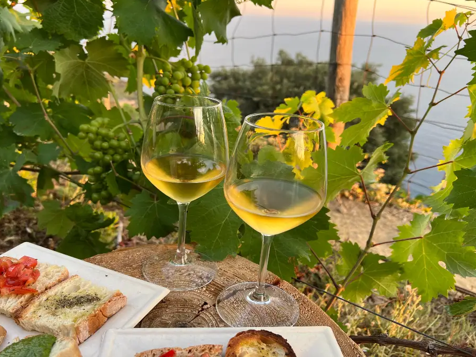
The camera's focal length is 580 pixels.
Question: How long is the glass of white wine near (273,204) in actual size?
a: 35.2 cm b: 8.7 cm c: 22.0 cm d: 13.8 cm
Answer: c

Question: Hey, how wide's the bread slice near (70,309)?
a: 12.9 cm b: 3.6 cm c: 24.4 cm d: 6.8 cm
Answer: d

Question: need width of the glass of white wine near (273,204)
a: 9.8 cm b: 1.9 cm c: 5.7 cm d: 3.3 cm
Answer: a

Question: Could you work out the distance between the glass of white wine near (273,204) and the bread slice near (70,309)?
a: 36.6 cm b: 16.7 cm c: 11.3 cm d: 24.7 cm
Answer: d

